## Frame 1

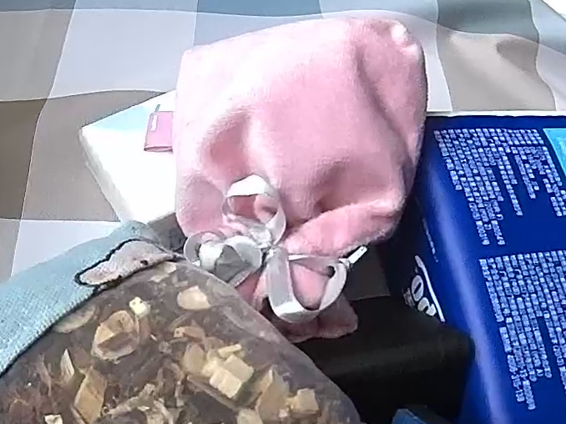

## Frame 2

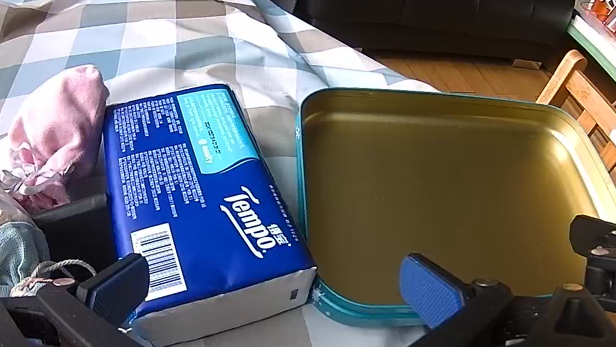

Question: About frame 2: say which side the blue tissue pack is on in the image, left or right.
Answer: left

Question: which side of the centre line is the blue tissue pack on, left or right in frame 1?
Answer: right

